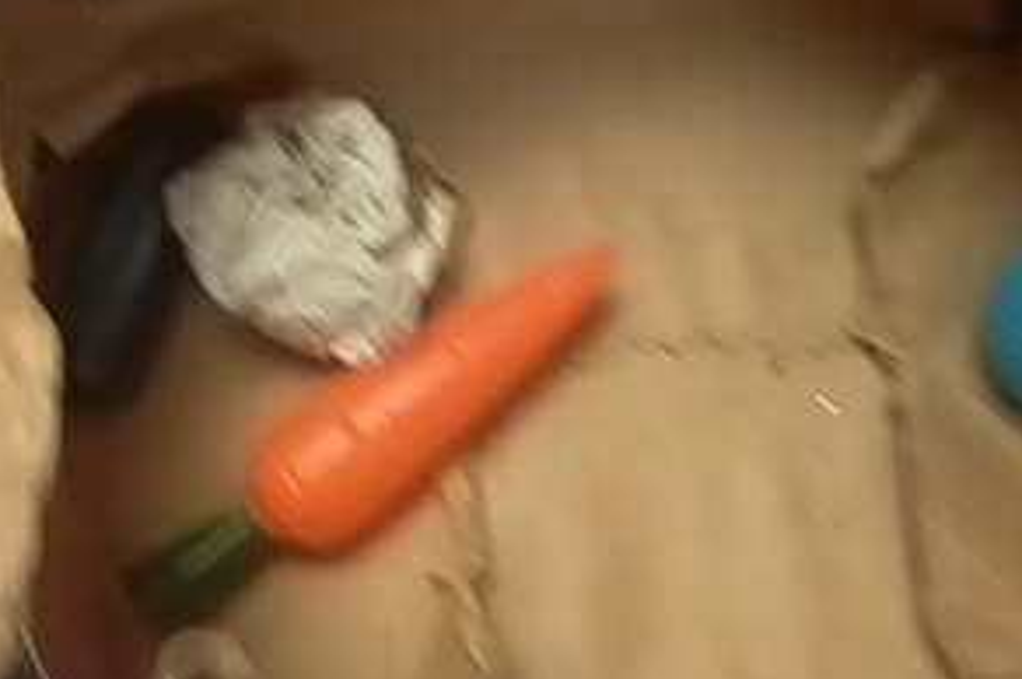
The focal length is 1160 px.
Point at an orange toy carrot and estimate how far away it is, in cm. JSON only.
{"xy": [365, 439], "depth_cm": 25.5}
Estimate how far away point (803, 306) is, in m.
0.28
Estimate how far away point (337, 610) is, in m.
0.27
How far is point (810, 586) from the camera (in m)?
0.27
